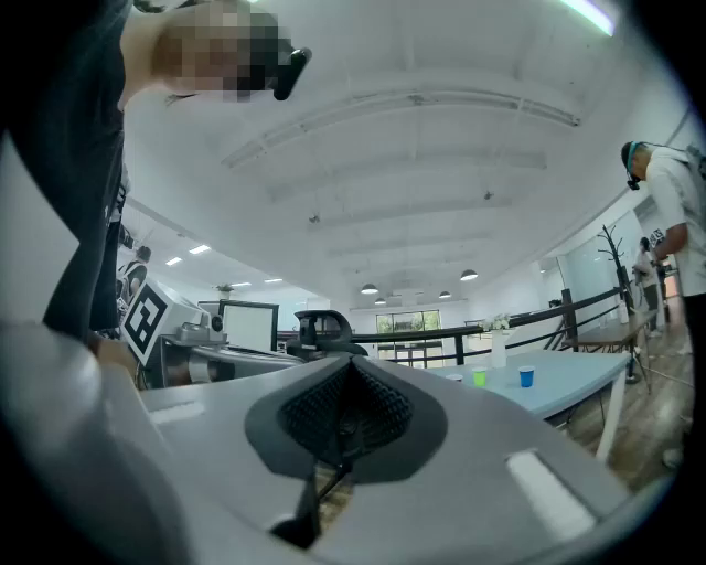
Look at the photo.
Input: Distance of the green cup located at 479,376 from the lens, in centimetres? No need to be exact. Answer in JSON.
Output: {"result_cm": 62}
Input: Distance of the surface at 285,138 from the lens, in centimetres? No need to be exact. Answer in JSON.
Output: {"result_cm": 176}
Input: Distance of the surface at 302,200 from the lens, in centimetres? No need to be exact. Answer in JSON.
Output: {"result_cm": 329}
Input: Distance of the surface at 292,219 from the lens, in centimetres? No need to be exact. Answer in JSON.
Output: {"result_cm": 379}
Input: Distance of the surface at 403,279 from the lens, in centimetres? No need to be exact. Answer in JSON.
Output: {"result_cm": 727}
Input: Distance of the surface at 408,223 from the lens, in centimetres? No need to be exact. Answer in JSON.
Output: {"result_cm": 421}
